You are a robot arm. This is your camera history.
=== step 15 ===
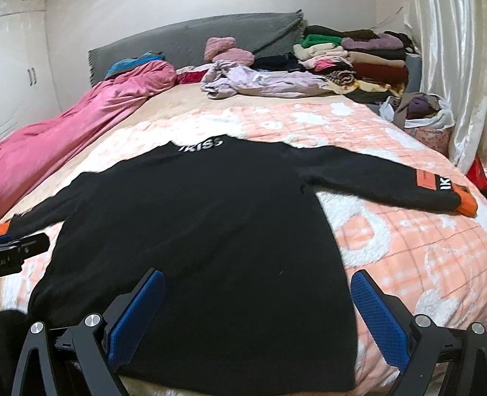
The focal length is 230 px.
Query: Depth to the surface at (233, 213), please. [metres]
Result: 0.302 m.
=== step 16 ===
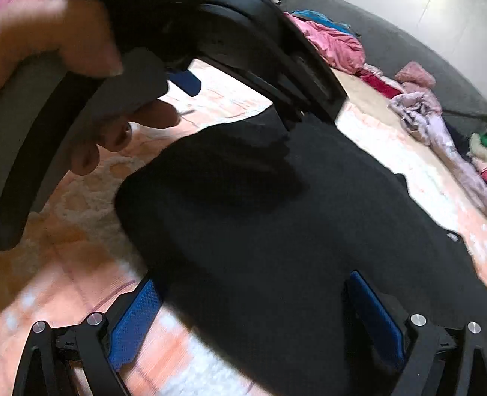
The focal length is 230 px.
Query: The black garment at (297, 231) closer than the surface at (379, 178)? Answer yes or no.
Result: Yes.
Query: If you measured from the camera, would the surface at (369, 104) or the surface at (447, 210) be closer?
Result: The surface at (447, 210).
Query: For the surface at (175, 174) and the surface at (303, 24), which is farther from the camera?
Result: The surface at (303, 24).
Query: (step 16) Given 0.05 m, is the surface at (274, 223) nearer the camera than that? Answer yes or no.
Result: No.
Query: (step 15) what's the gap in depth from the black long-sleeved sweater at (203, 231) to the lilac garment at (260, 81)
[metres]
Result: 0.762 m.
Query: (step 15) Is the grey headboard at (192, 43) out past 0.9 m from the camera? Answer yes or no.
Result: Yes.
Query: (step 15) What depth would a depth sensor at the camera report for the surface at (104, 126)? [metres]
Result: 0.859 m.
